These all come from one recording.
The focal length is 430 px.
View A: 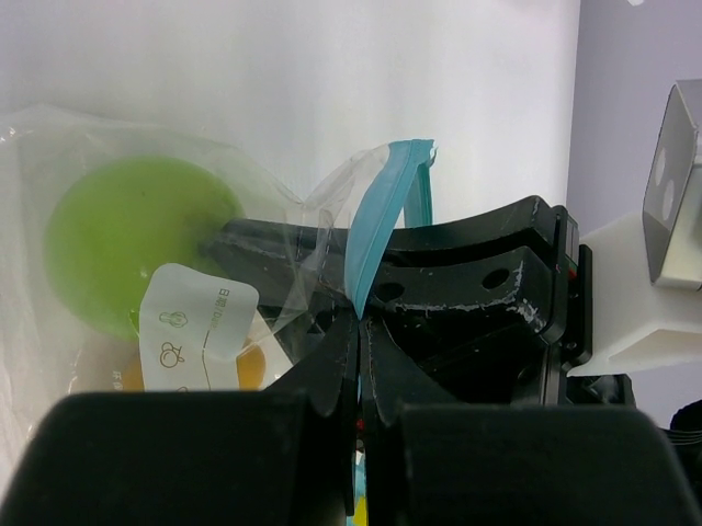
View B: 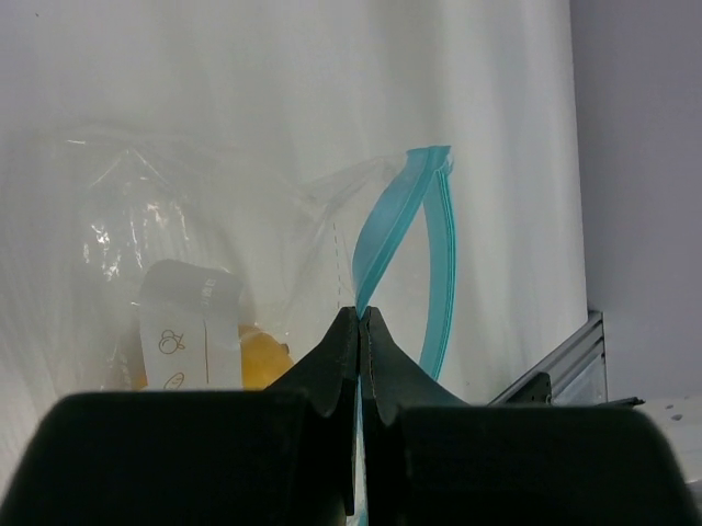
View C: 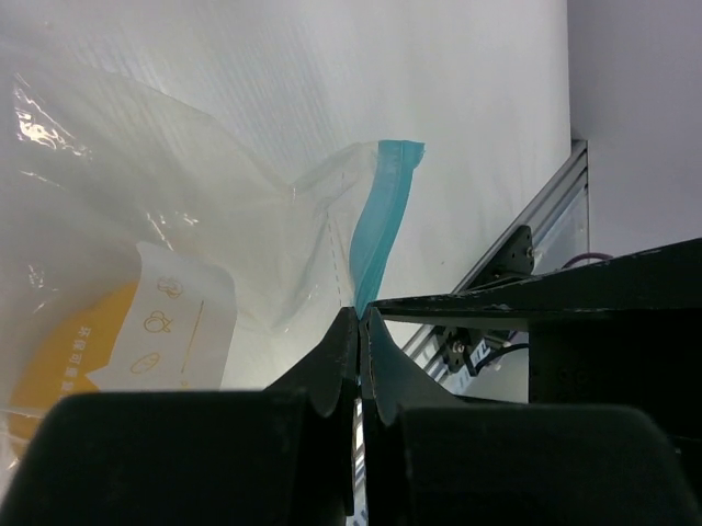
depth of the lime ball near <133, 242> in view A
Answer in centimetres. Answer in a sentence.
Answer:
The lime ball near <133, 242> in view A has a depth from the camera of 20.2 cm.
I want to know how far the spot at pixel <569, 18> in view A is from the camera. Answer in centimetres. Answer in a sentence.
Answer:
Seen from the camera, the spot at pixel <569, 18> in view A lies at a depth of 53.3 cm.
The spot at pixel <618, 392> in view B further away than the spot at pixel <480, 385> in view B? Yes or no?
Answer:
yes
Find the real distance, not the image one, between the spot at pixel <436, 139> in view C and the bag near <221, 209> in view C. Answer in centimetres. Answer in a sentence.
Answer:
A straight line from the spot at pixel <436, 139> in view C to the bag near <221, 209> in view C would be 20.5 cm long.
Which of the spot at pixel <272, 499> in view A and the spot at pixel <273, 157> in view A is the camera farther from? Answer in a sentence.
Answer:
Depth comparison of the spot at pixel <272, 499> in view A and the spot at pixel <273, 157> in view A: the farther is the spot at pixel <273, 157> in view A.
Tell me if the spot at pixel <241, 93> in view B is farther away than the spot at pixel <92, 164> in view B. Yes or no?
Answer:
yes
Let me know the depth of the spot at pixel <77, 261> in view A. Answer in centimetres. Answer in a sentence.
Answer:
The estimated depth of the spot at pixel <77, 261> in view A from the camera is 19.3 cm.
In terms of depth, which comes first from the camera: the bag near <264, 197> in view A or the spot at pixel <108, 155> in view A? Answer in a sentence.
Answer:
Looking at the bag near <264, 197> in view A and the spot at pixel <108, 155> in view A, the camera sits closer to the spot at pixel <108, 155> in view A.
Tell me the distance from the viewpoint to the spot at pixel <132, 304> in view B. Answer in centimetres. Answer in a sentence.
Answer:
The spot at pixel <132, 304> in view B is at a depth of 23.1 cm.
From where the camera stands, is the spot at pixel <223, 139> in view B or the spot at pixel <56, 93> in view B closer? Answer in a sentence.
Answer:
Of the spot at pixel <223, 139> in view B and the spot at pixel <56, 93> in view B, the shallower in depth is the spot at pixel <56, 93> in view B.
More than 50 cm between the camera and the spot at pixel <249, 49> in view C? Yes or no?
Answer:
no
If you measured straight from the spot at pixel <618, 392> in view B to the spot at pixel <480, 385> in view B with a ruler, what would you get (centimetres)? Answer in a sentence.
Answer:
The real-world distance between the spot at pixel <618, 392> in view B and the spot at pixel <480, 385> in view B is approximately 39.0 cm.
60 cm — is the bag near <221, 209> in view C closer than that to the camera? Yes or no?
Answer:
yes
